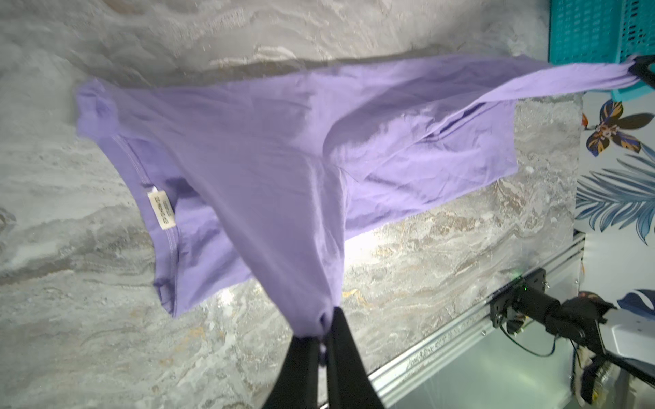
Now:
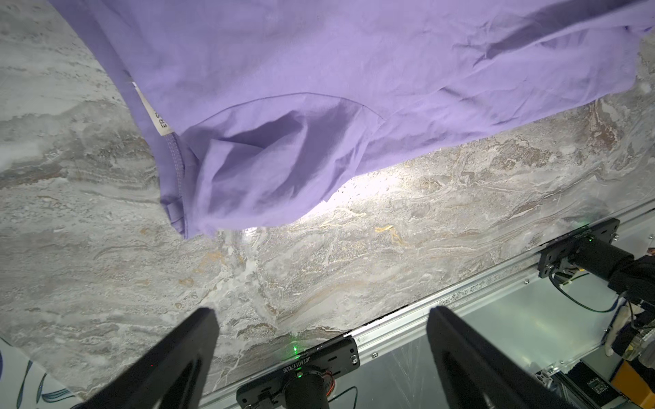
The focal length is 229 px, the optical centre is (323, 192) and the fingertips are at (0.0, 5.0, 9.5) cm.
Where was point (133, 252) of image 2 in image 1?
[120, 335]
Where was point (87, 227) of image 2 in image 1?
[82, 313]
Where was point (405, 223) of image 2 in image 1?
[367, 286]
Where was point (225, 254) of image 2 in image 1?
[207, 330]
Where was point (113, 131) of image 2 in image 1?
[123, 228]
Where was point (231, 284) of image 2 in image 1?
[210, 360]
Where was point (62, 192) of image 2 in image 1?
[66, 283]
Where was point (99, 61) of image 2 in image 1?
[123, 178]
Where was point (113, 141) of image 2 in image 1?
[121, 236]
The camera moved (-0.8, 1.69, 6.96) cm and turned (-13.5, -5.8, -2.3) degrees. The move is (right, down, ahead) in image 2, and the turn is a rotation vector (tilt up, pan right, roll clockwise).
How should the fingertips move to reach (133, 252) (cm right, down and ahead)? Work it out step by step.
Same point in image 1: (120, 335)
Lens distortion: small
Without the rotation = (120, 335) rotated by (13.5, 5.8, 2.3) degrees = (171, 255)
Parallax in x = 171 − 133 = 38 px
Pixels from centre = 171 − 323 = -152 px
Depth = (focal length × move right − pixels from centre × move ahead) ÷ parallax = (229 × (-0.8) − (-152) × 6.96) ÷ 38 = (-183.2 − (-1057.92)) ÷ 38 = 874.72 ÷ 38 = 23.0 cm
Right of the camera ≈ -19.0 cm
Down from the camera ≈ 5.7 cm
Offset = (right, down, depth) − fingertips = (-19.0, 5.7, 23.0) − (0.0, 5.0, 9.5) = (-19.0, 0.7, 13.5) cm
Between the fingers? no
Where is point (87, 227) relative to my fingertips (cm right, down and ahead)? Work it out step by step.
Same point in image 1: (82, 313)
Lens distortion: small
Without the rotation = (82, 313) rotated by (13.5, 5.8, 2.3) degrees = (139, 236)
Parallax in x = 139 − 87 = 52 px
Pixels from centre = 139 − 323 = -184 px
Depth = (focal length × move right − pixels from centre × move ahead) ÷ parallax = (229 × (-0.8) − (-184) × 6.96) ÷ 52 = (-183.2 − (-1280.64)) ÷ 52 = 1097.44 ÷ 52 = 21.1 cm
Right of the camera ≈ -21.7 cm
Down from the camera ≈ 3.0 cm
Offset = (right, down, depth) − fingertips = (-21.7, 3.0, 21.1) − (0.0, 5.0, 9.5) = (-21.7, -2.0, 11.6) cm
Between the fingers? no
